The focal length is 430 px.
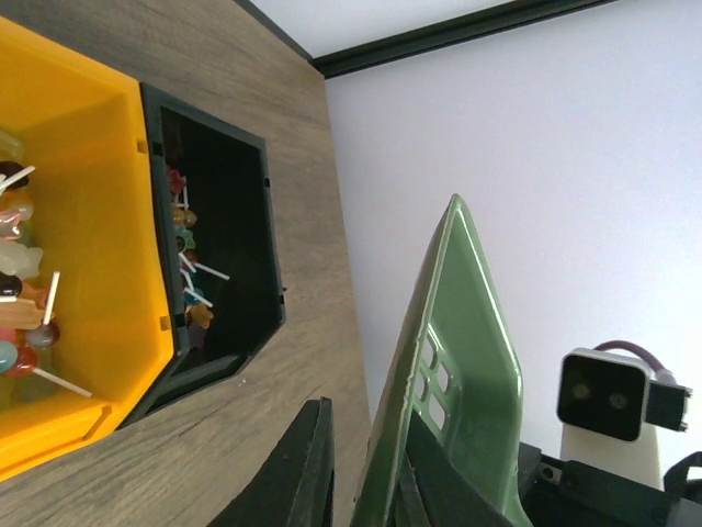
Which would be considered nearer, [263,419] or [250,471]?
[250,471]

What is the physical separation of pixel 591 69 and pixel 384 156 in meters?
0.334

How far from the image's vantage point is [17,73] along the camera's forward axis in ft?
0.576

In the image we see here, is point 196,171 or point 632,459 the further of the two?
point 196,171

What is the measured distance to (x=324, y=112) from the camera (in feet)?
2.247

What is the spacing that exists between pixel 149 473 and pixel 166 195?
0.191 meters

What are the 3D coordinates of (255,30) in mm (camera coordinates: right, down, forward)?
(-119, -280, 503)

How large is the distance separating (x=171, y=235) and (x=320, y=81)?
54.5 cm

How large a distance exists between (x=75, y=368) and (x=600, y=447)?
0.919 feet

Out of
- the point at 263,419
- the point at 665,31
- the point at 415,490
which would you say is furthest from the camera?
the point at 665,31

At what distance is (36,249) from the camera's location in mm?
219

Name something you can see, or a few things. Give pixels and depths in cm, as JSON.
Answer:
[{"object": "black bin", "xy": [236, 253], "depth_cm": 33.2}]

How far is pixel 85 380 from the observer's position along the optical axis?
0.719 feet

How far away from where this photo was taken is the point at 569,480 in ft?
0.737

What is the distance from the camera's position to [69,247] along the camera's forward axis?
21.9cm

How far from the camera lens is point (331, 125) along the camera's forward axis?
2.487 ft

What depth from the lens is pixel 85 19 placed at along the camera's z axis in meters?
0.281

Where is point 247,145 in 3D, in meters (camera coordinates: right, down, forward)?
(-0.079, -0.088, 0.312)
